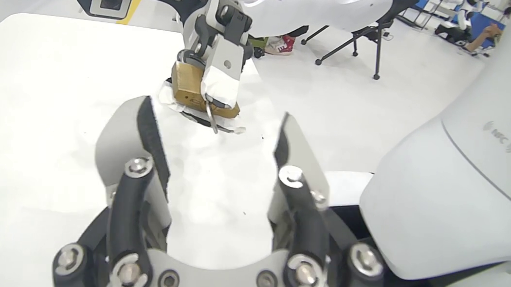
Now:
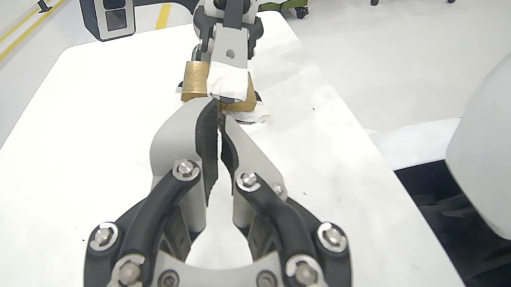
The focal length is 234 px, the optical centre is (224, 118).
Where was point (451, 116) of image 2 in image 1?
[364, 170]
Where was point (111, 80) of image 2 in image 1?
[61, 60]
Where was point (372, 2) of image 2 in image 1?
[316, 62]
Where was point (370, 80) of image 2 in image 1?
[304, 127]
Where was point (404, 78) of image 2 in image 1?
[330, 131]
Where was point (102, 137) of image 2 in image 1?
[37, 119]
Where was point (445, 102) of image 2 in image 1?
[358, 158]
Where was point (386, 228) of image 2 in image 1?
hidden
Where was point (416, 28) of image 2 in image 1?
[346, 92]
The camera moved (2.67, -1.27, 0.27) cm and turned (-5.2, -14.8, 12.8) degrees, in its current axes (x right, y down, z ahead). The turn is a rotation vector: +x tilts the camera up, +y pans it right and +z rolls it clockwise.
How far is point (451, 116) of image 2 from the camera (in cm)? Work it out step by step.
Match in image 1: (364, 170)
Lens distortion: too large to triangulate
Estimated depth ≈ 109.0 cm
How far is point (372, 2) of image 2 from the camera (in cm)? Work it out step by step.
Match in image 1: (316, 62)
Lens distortion: too large to triangulate
Estimated depth ≈ 191.6 cm
